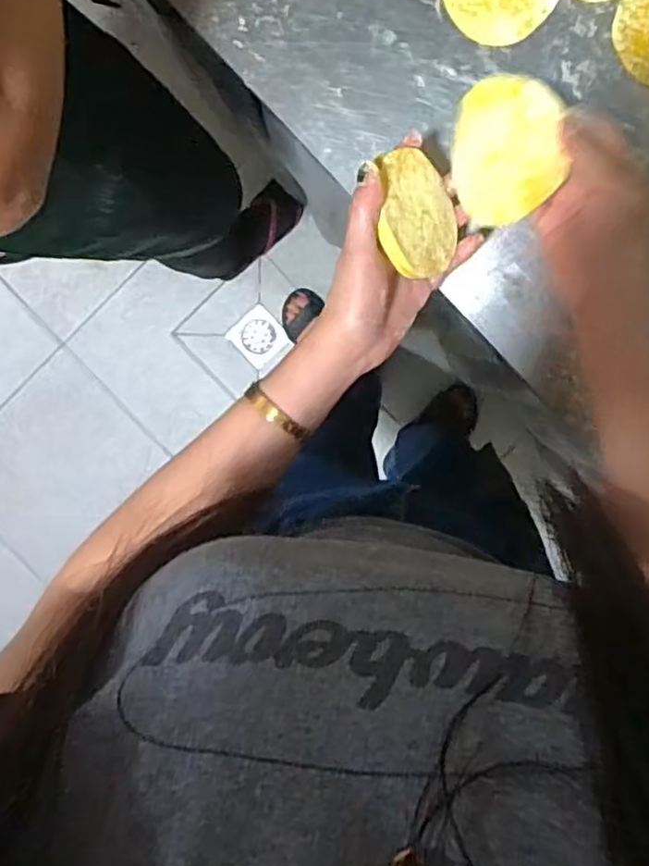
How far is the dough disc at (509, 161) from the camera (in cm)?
41.5
